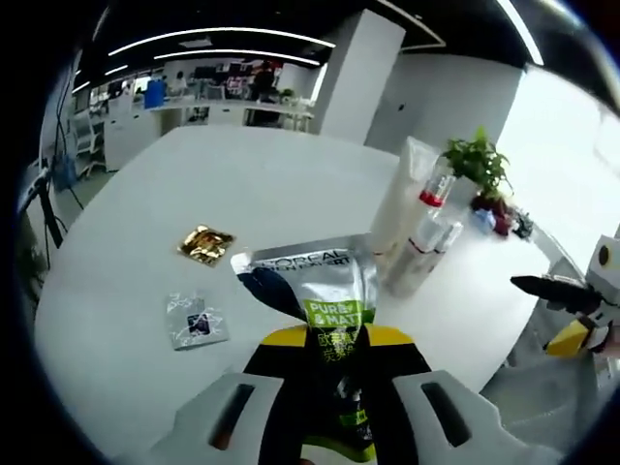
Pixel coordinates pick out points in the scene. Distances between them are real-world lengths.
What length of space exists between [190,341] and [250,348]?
0.201 feet

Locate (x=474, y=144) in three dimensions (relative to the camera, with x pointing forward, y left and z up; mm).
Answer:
(719, -681, 444)

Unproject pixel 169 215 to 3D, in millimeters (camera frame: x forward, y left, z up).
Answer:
(255, 262, 38)

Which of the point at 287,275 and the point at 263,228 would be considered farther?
the point at 263,228

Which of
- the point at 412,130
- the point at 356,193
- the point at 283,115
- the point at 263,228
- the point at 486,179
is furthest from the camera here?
the point at 283,115

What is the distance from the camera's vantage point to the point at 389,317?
0.236 m

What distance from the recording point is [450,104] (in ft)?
6.287

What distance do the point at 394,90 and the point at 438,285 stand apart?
3.558 m

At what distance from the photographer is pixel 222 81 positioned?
299.7 cm

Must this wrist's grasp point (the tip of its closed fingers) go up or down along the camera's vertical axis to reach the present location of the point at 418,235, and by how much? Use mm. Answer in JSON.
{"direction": "up", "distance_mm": 54}

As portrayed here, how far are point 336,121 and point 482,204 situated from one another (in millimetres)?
2258

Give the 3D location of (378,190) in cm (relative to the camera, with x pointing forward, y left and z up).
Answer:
(56.8, -13.8, 13.9)

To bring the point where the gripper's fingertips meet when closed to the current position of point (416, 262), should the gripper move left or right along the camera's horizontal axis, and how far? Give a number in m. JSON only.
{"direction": "right", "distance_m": 0.104}

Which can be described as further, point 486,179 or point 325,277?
point 486,179

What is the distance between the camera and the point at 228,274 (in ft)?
0.715

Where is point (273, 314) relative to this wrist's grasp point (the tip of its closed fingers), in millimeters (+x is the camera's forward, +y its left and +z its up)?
(74, 57, -29)

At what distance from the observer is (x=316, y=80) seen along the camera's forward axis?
4021 mm

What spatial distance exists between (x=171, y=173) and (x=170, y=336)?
38.8cm

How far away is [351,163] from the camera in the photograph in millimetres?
717

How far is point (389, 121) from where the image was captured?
2854mm

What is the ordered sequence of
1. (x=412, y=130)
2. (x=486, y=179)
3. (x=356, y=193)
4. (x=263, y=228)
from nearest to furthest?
(x=263, y=228)
(x=356, y=193)
(x=486, y=179)
(x=412, y=130)

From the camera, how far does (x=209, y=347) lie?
14.7 cm

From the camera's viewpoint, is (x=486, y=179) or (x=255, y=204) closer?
(x=255, y=204)

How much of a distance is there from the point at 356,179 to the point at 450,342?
489mm

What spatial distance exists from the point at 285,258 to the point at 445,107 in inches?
118.71

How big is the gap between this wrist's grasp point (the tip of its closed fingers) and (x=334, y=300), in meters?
0.018

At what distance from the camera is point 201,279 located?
0.652ft
